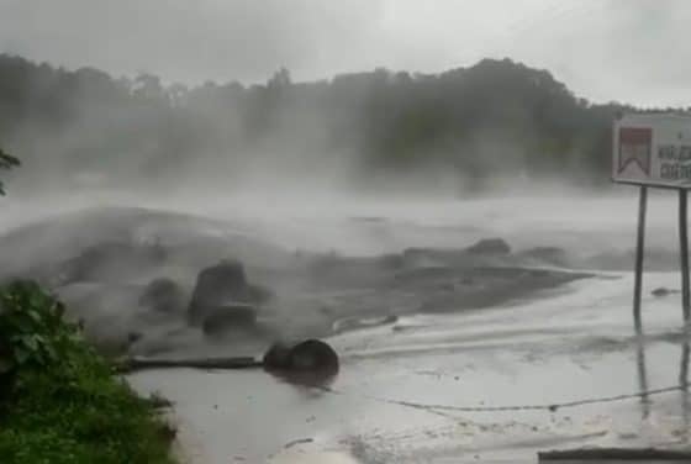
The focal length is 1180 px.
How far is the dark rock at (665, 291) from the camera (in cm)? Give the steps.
Endpoints: (650, 292), (679, 290)
Real size ~ 41.9 cm
Size in the image = sqrt((679 - 650)**2 + (292 - 290)**2) = 29 px
Distance from the camera = focal length * real size / size in the image = 1180 * 41.9 / 29 = 1704.9 cm
